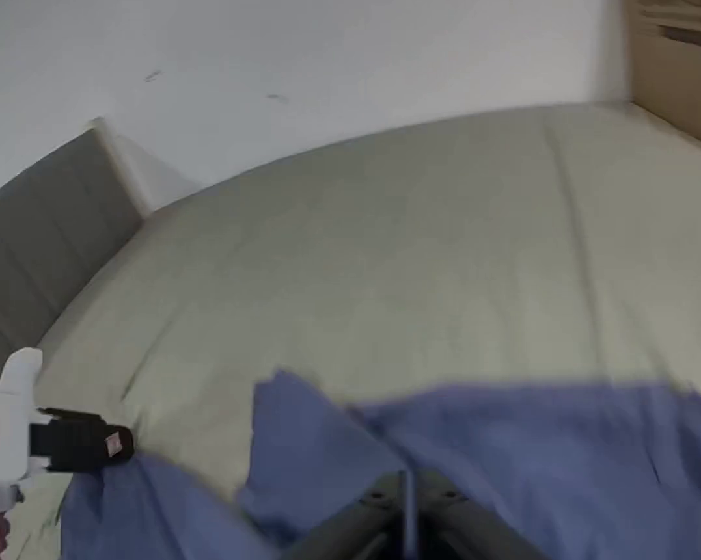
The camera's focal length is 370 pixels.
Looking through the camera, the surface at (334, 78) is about 86.7 cm away.
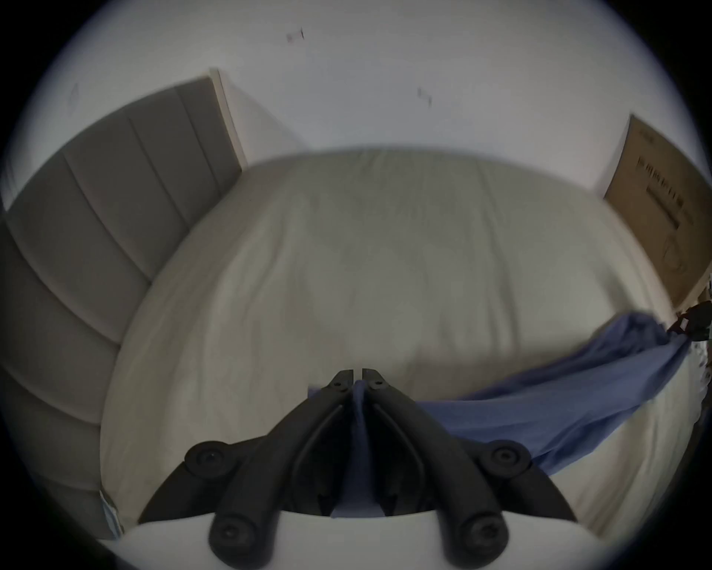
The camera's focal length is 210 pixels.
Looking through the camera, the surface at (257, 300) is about 21.6 cm away.
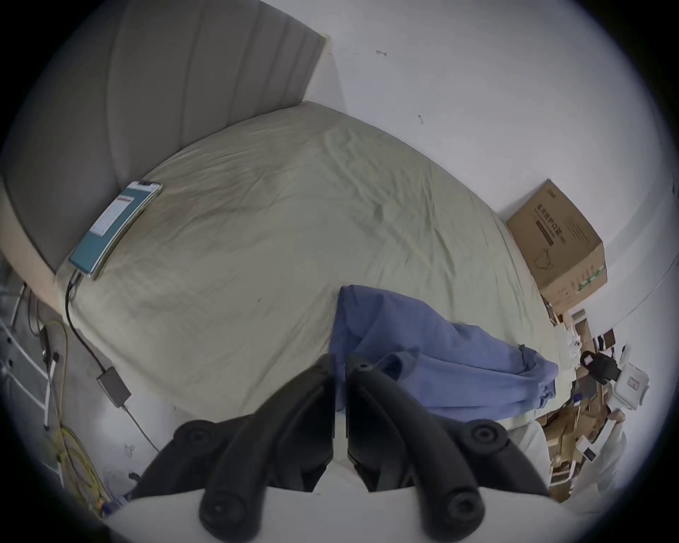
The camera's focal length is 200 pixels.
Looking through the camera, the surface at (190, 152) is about 26.6 cm away.
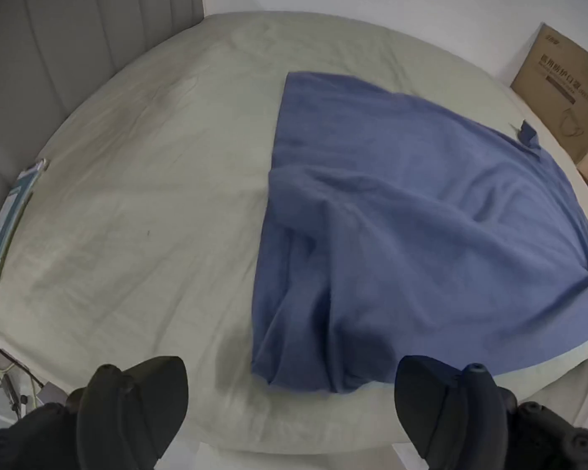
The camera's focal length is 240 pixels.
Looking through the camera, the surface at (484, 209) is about 19.2 cm away.
